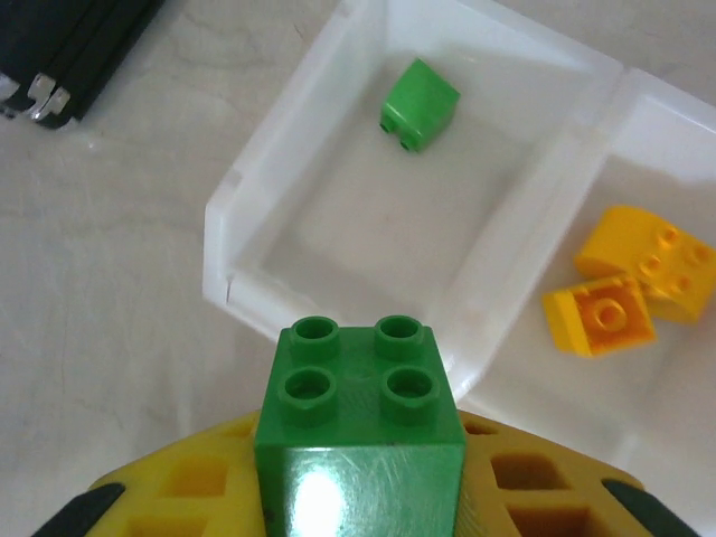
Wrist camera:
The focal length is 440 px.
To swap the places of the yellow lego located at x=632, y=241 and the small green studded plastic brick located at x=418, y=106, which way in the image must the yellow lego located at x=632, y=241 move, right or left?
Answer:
left
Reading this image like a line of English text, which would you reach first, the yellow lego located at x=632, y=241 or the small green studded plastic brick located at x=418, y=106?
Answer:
the small green studded plastic brick
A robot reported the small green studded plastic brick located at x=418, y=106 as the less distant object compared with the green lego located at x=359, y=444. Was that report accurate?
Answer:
no
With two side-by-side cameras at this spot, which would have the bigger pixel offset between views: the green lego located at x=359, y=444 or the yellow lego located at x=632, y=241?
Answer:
the green lego
